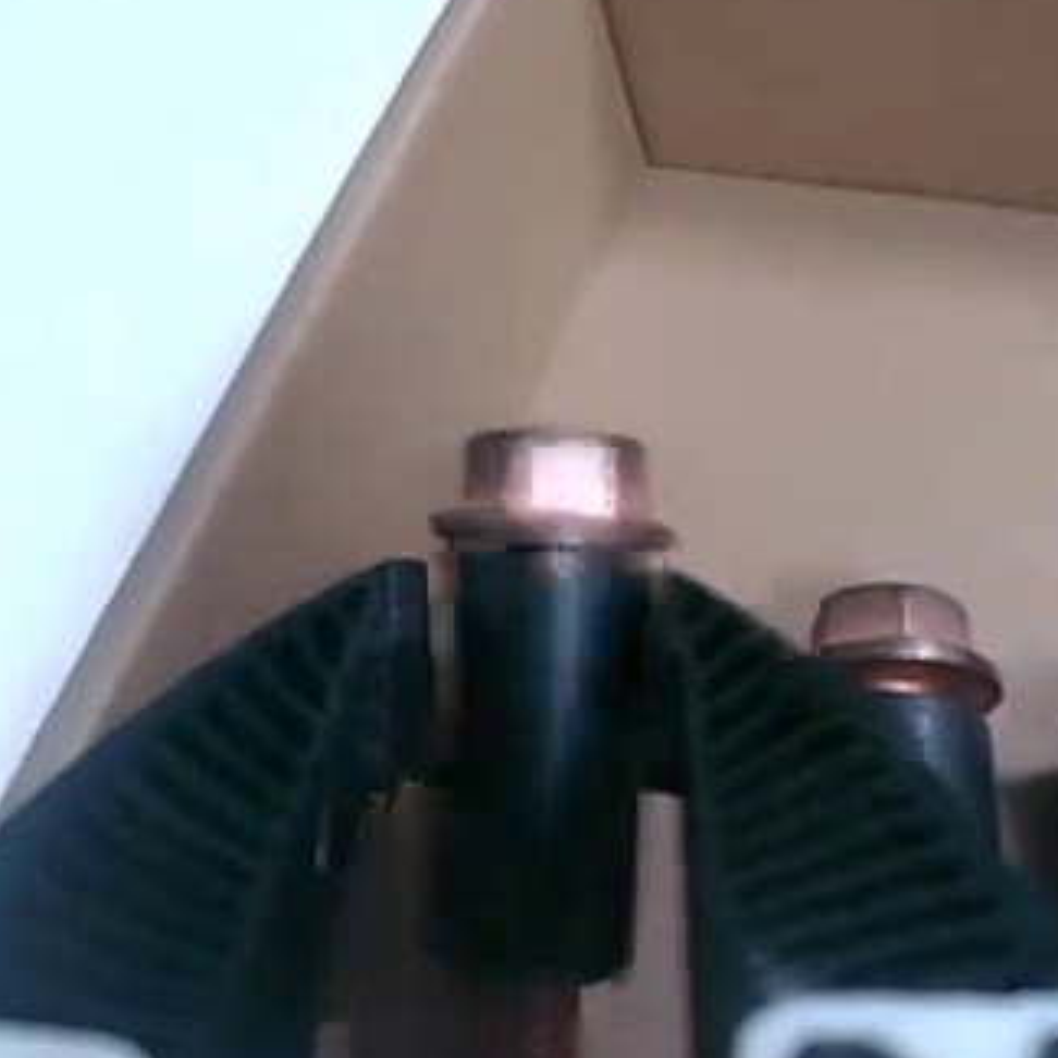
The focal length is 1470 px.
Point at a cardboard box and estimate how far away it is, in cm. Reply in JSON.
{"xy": [1030, 40], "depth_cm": 18.2}
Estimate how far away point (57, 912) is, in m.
0.086
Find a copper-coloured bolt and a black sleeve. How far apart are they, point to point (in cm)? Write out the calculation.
Copper-coloured bolt: at (546, 481), depth: about 12.7 cm
Black sleeve: at (540, 791), depth: about 12.1 cm
Difference across the image: about 2.5 cm
Depth difference = 12.7 - 12.1 = 0.6 cm
Total distance = sqrt(difference across the image^2 + depth difference^2) = sqrt(2.5^2 + 0.6^2) = 2.6 cm
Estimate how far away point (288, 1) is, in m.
0.244
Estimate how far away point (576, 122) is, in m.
0.202
